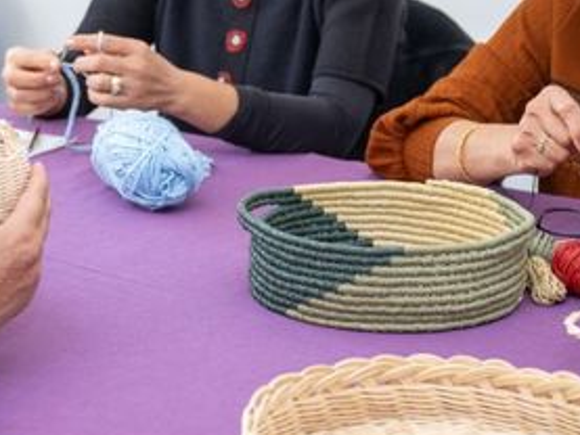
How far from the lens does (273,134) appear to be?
2.38 meters

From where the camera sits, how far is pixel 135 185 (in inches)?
79.3

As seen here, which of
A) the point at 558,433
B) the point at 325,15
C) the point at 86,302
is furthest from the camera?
the point at 325,15

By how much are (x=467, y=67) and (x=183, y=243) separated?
631 mm

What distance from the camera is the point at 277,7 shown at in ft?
9.13

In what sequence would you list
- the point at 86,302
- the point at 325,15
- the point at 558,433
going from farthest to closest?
the point at 325,15
the point at 86,302
the point at 558,433

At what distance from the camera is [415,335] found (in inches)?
65.7

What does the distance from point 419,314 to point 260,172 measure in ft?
2.13

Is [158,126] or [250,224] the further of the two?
[158,126]

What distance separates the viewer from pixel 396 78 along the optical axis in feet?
9.64

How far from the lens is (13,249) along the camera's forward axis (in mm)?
1525

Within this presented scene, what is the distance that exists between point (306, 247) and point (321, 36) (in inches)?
43.4

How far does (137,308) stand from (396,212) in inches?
14.8

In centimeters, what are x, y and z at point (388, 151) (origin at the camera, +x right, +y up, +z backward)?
(13, 9, -227)

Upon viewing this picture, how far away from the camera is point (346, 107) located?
8.36 ft

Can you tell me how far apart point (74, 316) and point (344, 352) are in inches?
10.6

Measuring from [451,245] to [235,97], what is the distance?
28.7 inches

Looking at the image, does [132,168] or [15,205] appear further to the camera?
[132,168]

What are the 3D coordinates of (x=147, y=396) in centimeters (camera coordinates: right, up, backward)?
(-12, -16, -149)

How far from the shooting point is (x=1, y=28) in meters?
4.43

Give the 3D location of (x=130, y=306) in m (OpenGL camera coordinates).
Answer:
(-0.16, -0.09, -1.71)

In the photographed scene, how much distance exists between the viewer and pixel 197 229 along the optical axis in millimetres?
1984

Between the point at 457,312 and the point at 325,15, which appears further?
the point at 325,15
